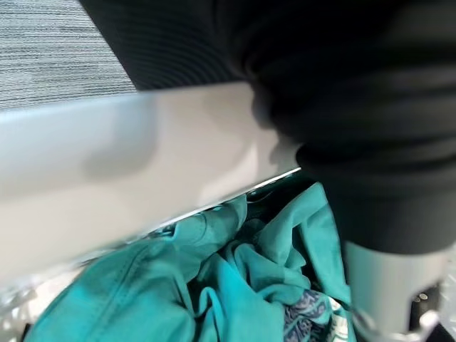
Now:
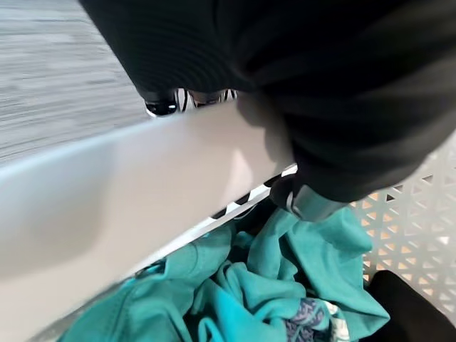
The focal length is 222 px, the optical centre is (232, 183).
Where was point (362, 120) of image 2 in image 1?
on the gripper
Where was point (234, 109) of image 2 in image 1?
moved
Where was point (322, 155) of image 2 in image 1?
on the gripper
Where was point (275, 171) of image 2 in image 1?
moved
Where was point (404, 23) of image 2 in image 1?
on the gripper
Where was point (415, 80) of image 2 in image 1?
on the gripper
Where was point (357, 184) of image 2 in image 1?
on the gripper
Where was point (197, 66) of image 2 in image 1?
on the gripper
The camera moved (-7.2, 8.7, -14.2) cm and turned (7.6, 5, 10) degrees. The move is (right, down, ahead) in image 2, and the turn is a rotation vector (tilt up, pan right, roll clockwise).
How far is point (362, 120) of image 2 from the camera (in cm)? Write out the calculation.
Match in image 1: it moves with the camera, so can't triangulate
Estimated depth ≈ 5.5 cm
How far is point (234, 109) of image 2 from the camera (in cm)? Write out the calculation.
Match in image 1: it moved, so can't triangulate
Estimated depth ≈ 7.2 cm
